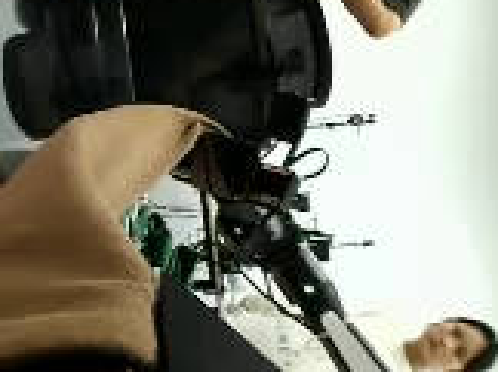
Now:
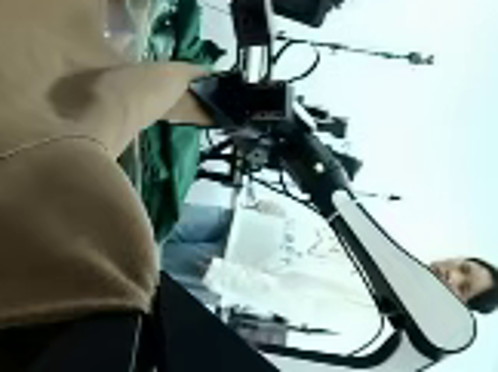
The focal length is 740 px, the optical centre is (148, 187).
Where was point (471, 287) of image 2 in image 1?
[467, 350]
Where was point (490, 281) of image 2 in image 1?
[483, 340]
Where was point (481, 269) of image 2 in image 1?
[472, 329]
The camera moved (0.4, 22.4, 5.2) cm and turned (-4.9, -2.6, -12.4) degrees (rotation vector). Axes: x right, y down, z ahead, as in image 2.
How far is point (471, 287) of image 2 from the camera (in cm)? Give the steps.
Same point in image 1: (467, 350)
Lens distortion: small
Corrected for the turn = (467, 350) rotated by (4.9, 2.6, 12.4) degrees = (465, 356)
Disparity in y = 356 - 287 = 69 px
Pixels from centre = 356 - 187 = 169 px
Depth = (focal length * move down - pixels from centre * move ahead) / disparity = (740 * 22.4 - 169 * 5.2) / 69 = (16576 - 878.8) / 69 = 15697.2 / 69 = 227.5 cm
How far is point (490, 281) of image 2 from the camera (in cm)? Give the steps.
Same point in image 1: (483, 340)
Lens distortion: small
Corrected for the turn = (483, 340) rotated by (4.9, 2.6, 12.4) degrees = (483, 350)
Disparity in y = 350 - 281 = 69 px
Pixels from centre = 350 - 187 = 163 px
Depth = (focal length * move down - pixels from centre * move ahead) / disparity = (740 * 22.4 - 163 * 5.2) / 69 = (16576 - 847.6) / 69 = 15728.4 / 69 = 227.9 cm
